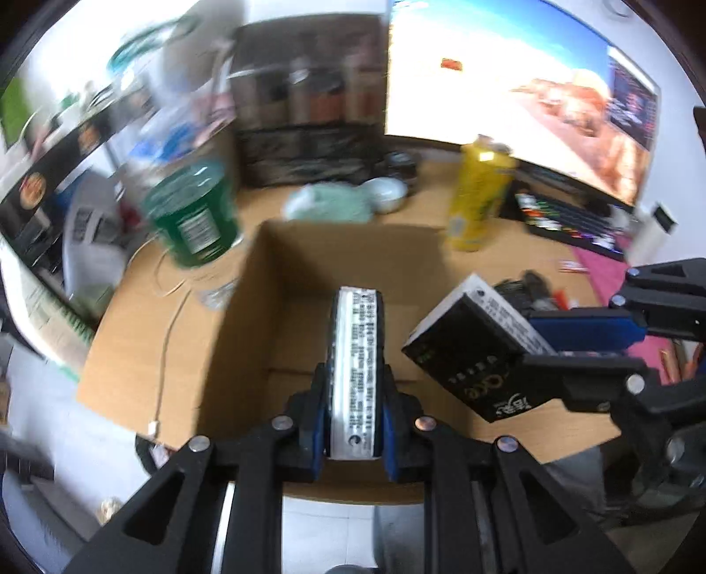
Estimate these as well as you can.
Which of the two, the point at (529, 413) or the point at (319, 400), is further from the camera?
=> The point at (529, 413).
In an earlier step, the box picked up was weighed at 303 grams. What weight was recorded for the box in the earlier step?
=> 303 grams
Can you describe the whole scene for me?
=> A wooden desk holds an open cardboard box, a yellow can, a green container and a keyboard, with a lit monitor showing a desert-like landscape behind them. In front, black gripper jaws hold a small box with a printed label, and a second gripper reaches in from the right beside a black box with white lettering. Plastic bags and other clutter sit along the left side.
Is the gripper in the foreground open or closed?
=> It is closed around a small box with a printed label.
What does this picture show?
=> A gripper holds a small box with a white printed label above an open cardboard box on a cluttered desk, while another gripper at the right is at a black box.
